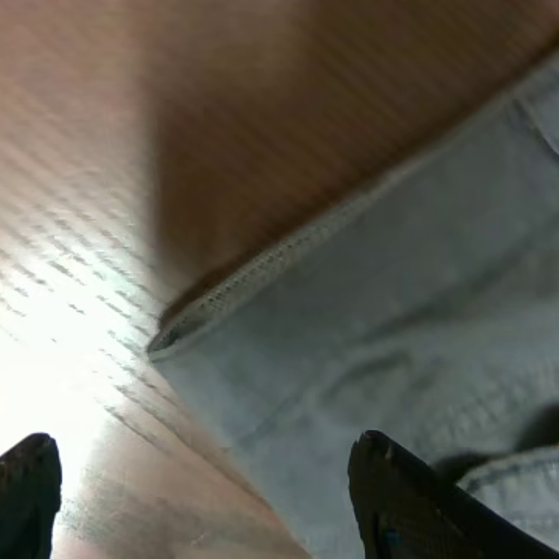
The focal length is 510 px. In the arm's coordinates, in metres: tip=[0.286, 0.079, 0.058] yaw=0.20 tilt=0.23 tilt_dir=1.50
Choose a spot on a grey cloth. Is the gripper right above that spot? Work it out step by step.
Grey cloth: pixel (468, 319)
Where the gripper would land: (191, 334)
Offset right in the picture ≈ 0.092 m
Offset up in the picture ≈ 0.005 m
Picture right, in the arm's axes = (cos(yaw), sin(yaw)) = (cos(0.20), sin(0.20)) = (0.980, 0.199)
Picture up, in the arm's axes = (-sin(yaw), cos(yaw)) = (-0.199, 0.980)
Move = offset right × picture right + offset up × picture up = 0.092 × (0.980, 0.199) + 0.005 × (-0.199, 0.980) = (0.089, 0.023) m
New position = tip + move = (0.286, 0.079) + (0.089, 0.023) = (0.375, 0.102) m
Distance to move = √(0.089² + 0.023²) = 0.092 m
Lined up (within 0.02 m)? 0.092 ≥ 0.02, so no
